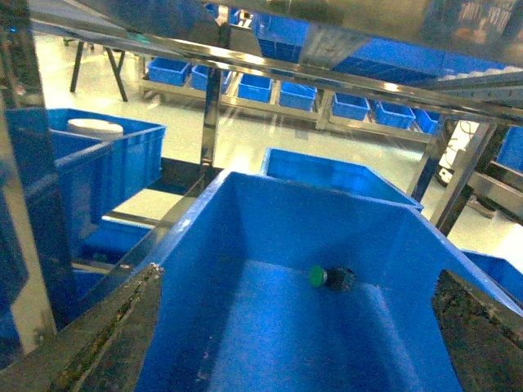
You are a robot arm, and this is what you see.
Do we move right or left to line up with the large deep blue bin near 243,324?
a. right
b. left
b

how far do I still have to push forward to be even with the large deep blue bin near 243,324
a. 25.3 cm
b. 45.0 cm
a

